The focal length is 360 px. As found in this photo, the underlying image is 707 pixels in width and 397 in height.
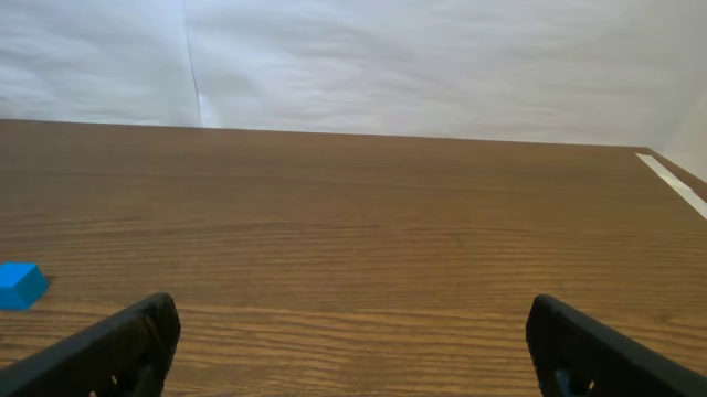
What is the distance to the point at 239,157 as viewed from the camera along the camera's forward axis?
542 millimetres

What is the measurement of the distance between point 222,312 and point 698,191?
2.222 feet

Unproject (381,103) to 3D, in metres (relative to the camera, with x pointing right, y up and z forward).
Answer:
(0.050, 0.166, 0.605)

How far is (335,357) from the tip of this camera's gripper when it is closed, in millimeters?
199

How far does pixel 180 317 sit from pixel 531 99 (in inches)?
23.75

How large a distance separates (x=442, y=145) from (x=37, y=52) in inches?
25.84

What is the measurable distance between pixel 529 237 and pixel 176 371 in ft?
1.241

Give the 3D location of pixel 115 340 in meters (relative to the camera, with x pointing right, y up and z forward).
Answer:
(-0.050, -0.029, 0.076)

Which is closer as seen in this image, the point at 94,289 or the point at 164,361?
the point at 164,361

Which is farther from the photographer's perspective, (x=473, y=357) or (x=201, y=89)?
(x=201, y=89)

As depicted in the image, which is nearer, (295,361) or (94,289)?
(295,361)

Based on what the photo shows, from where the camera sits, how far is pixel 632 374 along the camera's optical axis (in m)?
0.063

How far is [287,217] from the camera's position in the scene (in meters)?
0.422

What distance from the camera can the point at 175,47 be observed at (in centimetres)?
55.1

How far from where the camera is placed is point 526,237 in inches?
16.47

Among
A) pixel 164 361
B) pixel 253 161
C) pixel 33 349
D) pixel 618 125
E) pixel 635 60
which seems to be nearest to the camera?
pixel 164 361

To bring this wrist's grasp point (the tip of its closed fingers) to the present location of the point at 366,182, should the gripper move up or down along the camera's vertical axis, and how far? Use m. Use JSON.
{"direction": "up", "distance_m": 0.058}

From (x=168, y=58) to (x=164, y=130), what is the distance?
11.7 cm

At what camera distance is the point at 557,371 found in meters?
0.085

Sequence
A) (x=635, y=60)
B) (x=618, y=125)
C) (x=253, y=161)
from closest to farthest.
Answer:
(x=253, y=161) → (x=635, y=60) → (x=618, y=125)

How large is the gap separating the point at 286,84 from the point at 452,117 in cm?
28.5

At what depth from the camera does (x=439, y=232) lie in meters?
0.417

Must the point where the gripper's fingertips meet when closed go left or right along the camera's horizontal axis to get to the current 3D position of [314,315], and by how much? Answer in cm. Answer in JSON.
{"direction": "left", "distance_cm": 3.2}

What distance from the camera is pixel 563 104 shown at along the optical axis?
0.612m

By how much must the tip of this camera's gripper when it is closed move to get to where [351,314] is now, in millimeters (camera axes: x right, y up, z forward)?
(0, -67, 212)

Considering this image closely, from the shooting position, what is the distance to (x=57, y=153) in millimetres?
520

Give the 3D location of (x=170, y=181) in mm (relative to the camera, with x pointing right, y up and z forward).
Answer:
(-239, 28, 475)
